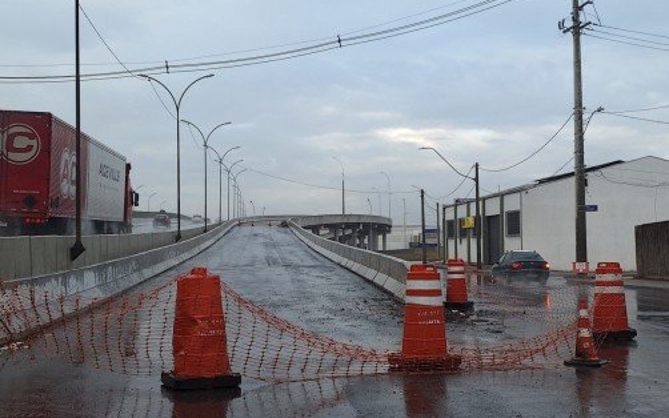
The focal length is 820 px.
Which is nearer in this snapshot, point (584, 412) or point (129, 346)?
point (584, 412)

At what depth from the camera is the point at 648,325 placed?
48.0 feet

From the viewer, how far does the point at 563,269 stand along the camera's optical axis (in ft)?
180

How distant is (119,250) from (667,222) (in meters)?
21.1

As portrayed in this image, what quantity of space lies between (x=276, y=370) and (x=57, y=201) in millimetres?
21881

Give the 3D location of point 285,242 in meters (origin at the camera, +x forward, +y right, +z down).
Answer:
(62.07, -3.65, 2.57)

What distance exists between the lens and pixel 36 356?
37.4ft

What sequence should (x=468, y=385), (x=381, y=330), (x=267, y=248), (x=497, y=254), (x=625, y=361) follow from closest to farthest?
1. (x=468, y=385)
2. (x=625, y=361)
3. (x=381, y=330)
4. (x=267, y=248)
5. (x=497, y=254)

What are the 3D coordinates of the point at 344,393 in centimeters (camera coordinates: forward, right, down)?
(844, 11, 190)

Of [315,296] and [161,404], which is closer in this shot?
[161,404]

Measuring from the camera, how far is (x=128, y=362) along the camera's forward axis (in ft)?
35.0

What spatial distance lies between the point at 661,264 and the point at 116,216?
25958 mm

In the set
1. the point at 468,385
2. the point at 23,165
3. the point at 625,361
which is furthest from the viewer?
the point at 23,165

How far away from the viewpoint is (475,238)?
2800 inches

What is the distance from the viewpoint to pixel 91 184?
115 feet

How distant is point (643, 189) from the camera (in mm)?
54660

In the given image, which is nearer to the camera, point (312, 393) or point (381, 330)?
point (312, 393)

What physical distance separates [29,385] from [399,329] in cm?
679

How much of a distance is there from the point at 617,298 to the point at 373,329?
414cm

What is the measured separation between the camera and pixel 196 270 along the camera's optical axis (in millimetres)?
8782

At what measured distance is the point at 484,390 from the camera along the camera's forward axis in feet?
27.8

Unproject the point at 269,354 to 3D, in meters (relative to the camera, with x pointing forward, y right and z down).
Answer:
(11.25, -0.88, 2.00)

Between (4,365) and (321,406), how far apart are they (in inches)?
194
